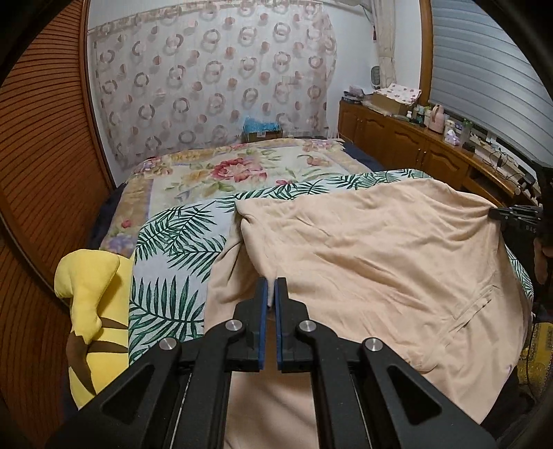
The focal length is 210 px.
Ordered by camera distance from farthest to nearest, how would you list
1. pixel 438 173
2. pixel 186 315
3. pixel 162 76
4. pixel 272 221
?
pixel 162 76 > pixel 438 173 > pixel 272 221 > pixel 186 315

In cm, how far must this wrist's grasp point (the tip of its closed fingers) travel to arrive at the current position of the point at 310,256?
10.7

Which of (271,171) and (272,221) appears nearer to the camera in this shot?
(272,221)

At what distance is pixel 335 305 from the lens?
18.4 cm

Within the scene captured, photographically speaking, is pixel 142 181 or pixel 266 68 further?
pixel 266 68

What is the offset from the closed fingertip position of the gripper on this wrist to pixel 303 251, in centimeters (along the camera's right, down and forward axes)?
(3.6, -1.6, 9.9)

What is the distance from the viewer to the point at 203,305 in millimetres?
203

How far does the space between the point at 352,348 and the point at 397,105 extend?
75.40 inches

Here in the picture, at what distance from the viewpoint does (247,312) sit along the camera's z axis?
9.5 centimetres

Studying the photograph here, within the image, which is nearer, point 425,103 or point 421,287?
point 421,287

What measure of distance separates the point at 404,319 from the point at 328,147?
1.306m

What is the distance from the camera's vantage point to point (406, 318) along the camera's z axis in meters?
0.173

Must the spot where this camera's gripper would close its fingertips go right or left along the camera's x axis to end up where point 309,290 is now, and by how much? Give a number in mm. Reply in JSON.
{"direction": "right", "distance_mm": 36}

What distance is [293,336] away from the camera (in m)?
0.079

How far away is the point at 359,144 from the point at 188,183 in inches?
64.52

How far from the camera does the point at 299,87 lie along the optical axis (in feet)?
5.392

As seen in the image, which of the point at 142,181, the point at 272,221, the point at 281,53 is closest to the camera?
the point at 272,221

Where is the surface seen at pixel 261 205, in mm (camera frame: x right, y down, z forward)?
(-13, -37, 284)

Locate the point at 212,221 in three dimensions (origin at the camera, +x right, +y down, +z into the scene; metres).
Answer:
(-0.084, -0.018, 0.300)

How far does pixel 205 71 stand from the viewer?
1.339m

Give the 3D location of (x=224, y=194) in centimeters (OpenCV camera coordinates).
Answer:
(-18.7, -16.0, 84.9)

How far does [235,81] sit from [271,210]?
1784mm

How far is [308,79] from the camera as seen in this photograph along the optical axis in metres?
1.598

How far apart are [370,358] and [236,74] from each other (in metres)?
1.997

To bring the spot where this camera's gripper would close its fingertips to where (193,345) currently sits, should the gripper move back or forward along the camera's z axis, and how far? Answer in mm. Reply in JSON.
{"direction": "back", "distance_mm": 60}

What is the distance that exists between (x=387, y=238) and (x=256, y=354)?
24.6 cm

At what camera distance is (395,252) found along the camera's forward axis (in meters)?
0.232
